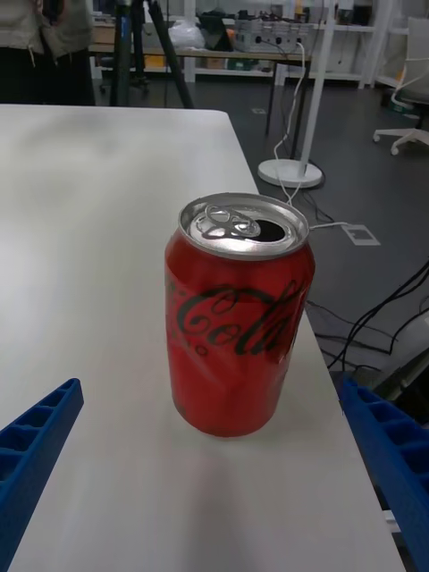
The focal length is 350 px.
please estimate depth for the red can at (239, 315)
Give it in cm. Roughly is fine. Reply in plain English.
About 14 cm from the camera.

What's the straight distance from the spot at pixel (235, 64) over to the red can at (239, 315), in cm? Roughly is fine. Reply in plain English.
approx 605 cm

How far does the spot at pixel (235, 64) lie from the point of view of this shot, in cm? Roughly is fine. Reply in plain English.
The camera is 518 cm from the spot at pixel (235, 64).

